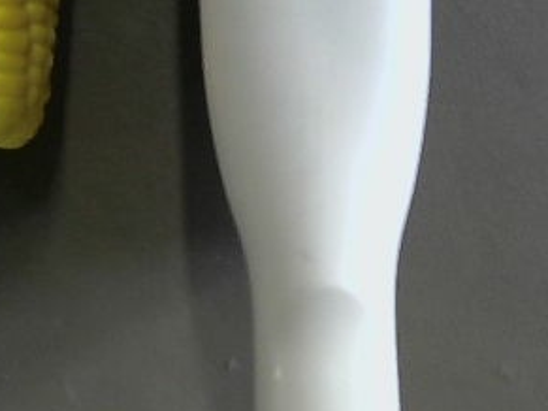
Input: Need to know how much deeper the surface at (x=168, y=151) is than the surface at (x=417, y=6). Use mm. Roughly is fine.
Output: 75 mm
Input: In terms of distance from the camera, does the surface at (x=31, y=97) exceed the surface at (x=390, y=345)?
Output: yep
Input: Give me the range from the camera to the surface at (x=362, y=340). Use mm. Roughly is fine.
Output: 130 mm
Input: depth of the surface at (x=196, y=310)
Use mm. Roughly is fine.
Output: 218 mm
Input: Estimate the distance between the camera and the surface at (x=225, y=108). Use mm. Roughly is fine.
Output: 139 mm
